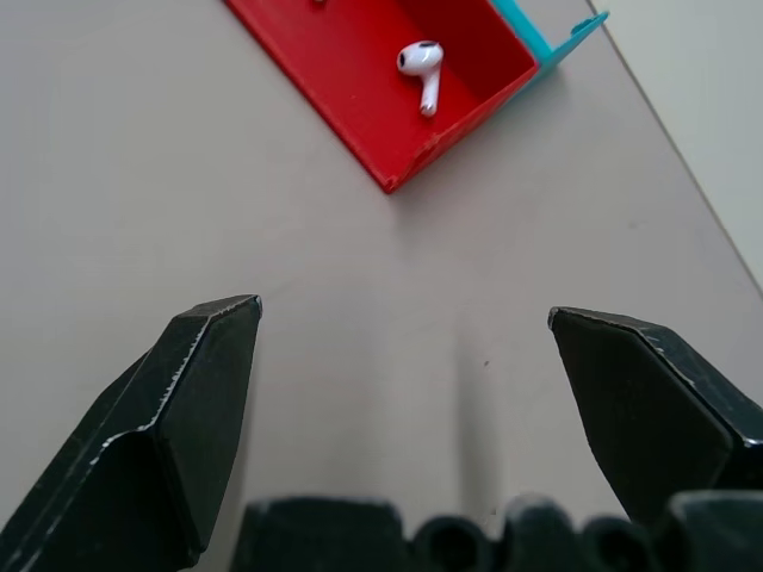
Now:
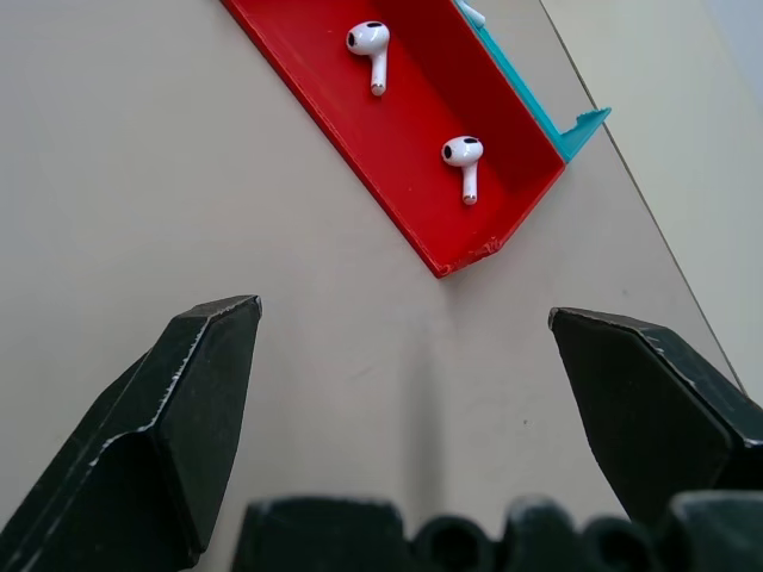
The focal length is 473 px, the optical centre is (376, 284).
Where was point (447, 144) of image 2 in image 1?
[402, 52]
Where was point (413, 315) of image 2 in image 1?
[357, 232]
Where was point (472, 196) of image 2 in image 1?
[430, 105]
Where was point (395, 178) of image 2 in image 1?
[339, 89]
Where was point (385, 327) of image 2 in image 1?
[322, 243]
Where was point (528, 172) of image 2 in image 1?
[498, 78]
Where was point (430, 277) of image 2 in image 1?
[378, 192]
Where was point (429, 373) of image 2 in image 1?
[374, 293]
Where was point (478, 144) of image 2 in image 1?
[437, 48]
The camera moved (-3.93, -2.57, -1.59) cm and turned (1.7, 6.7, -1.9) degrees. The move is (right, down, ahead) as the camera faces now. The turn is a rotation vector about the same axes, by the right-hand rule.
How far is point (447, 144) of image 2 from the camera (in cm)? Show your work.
Match in image 1: (402, 52)
Lens distortion: small
Without the rotation = (402, 52) rotated by (-1.7, -6.7, 1.9) degrees = (354, 69)
Parallax in x = 354 - 447 = -93 px
Pixels from centre = 354 - 376 = -22 px
Depth = (focal length * move right - pixels from centre * move ahead) / parallax = (473 * (-3.93) - (-22) * (-1.59)) / (-93) = (-1858.89 - 34.98) / (-93) = -1893.87 / (-93) = 20.4 cm
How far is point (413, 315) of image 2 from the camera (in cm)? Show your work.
Match in image 1: (357, 232)
Lens distortion: small
Without the rotation = (357, 232) rotated by (-1.7, -6.7, 1.9) degrees = (303, 244)
Parallax in x = 303 - 413 = -110 px
Pixels from centre = 303 - 376 = -73 px
Depth = (focal length * move right - pixels from centre * move ahead) / parallax = (473 * (-3.93) - (-73) * (-1.59)) / (-110) = (-1858.89 - 116.07) / (-110) = -1974.96 / (-110) = 18.0 cm
